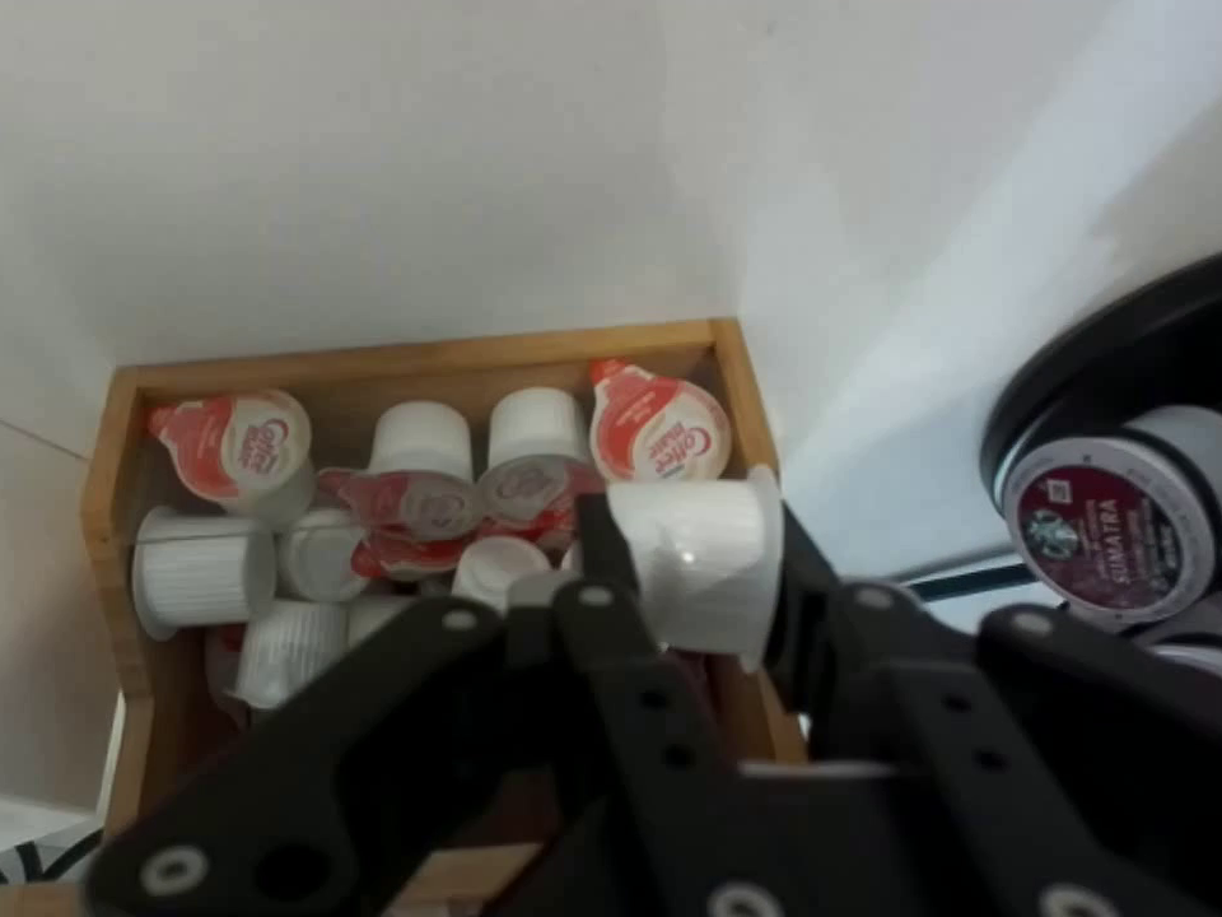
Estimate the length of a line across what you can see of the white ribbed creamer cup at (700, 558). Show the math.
Real size ≈ 3.0 cm
Edges: (692, 480), (711, 652)
Size in the image = sqrt((711 - 692)^2 + (652 - 480)^2) = 173 px
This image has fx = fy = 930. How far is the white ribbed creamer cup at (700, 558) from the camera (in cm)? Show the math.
Depth = focal length * real size / size in the image = 930 * 3.0 / 173 = 16.1 cm
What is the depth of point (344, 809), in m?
0.093
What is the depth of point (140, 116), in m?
0.192
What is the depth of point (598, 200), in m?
0.215
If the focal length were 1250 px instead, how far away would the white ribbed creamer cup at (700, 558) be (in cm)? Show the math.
Depth = focal length * real size / size in the image = 1250 * 3.0 / 173 = 21.7 cm
